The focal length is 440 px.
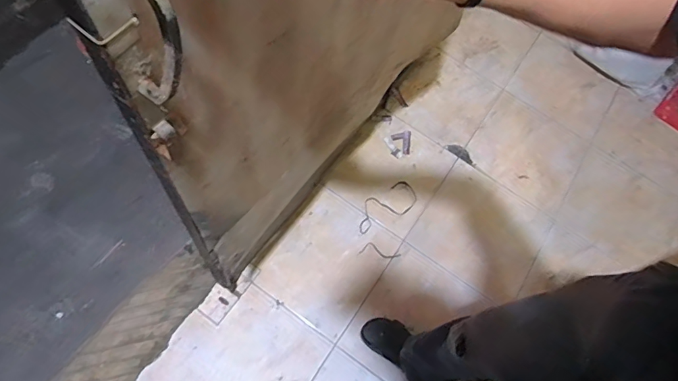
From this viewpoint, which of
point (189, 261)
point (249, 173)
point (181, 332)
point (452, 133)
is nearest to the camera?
point (249, 173)

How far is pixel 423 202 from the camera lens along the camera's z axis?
153.4cm

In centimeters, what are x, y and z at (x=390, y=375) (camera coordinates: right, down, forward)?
(15.1, 54.2, 129.6)

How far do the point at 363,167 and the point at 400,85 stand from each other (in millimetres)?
397

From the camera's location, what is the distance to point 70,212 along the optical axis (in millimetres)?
1374

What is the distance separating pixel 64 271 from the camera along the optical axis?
133.5 cm

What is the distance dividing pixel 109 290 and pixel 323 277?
0.65m

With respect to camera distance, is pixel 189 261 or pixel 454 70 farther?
pixel 454 70

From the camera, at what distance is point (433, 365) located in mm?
1074

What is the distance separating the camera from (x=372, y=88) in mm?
1061

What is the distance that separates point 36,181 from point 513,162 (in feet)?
5.41

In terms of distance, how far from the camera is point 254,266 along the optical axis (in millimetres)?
1348

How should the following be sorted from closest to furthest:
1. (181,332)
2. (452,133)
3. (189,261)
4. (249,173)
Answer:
(249,173) → (181,332) → (189,261) → (452,133)

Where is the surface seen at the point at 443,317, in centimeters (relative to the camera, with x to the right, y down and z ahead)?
(32.7, 39.9, 138.8)

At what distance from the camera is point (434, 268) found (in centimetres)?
144.3

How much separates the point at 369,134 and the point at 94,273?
1006 mm

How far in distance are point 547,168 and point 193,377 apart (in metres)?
1.39

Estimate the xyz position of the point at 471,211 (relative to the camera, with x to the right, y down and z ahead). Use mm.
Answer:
(459, 74, 1540)

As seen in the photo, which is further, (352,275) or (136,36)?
(352,275)

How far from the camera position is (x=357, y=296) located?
1.38 m

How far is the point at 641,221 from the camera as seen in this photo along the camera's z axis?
1.61 meters

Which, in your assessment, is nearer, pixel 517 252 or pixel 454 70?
pixel 517 252

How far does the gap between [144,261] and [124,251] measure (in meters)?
0.07
